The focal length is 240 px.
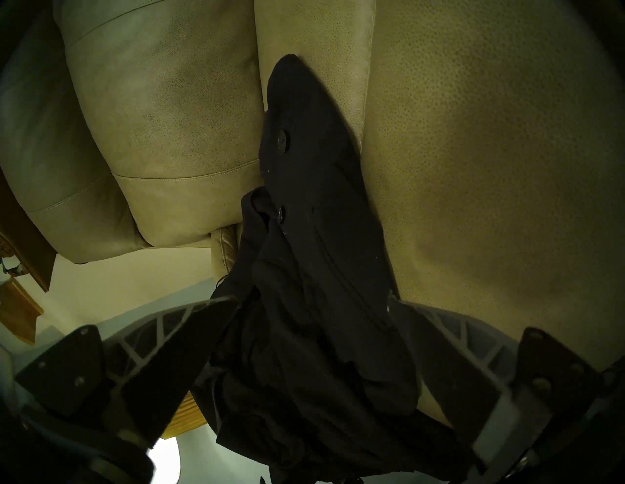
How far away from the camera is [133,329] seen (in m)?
0.07

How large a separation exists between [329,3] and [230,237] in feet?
1.56

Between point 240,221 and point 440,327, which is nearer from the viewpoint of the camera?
point 440,327

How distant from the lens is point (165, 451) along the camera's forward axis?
71.1cm

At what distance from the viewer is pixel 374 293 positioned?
18.7cm

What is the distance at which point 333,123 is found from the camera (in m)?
0.19

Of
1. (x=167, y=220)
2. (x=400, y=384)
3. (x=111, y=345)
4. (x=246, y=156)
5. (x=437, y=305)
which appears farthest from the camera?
(x=167, y=220)

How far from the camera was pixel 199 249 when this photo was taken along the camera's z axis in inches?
53.26

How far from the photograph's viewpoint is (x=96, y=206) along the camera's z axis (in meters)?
0.47

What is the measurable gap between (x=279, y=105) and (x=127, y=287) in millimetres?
1513

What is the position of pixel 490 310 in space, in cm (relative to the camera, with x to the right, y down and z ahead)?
(10.4, 4.2, 12.3)

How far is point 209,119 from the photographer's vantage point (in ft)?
1.24

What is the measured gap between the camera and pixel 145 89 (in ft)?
1.04

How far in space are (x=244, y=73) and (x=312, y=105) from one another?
9.70 inches

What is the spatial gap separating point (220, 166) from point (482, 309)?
0.45 m

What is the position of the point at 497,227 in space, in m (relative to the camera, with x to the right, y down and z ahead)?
(0.090, -0.005, 0.104)

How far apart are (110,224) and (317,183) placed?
575 mm

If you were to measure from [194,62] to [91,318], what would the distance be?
1694 millimetres

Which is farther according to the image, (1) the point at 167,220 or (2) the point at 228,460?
(2) the point at 228,460

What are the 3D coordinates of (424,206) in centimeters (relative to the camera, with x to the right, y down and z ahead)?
(6.9, -1.9, 13.9)

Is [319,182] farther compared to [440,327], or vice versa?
[319,182]

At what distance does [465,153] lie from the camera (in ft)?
0.34

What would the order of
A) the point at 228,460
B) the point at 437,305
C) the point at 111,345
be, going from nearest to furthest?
the point at 111,345 → the point at 437,305 → the point at 228,460
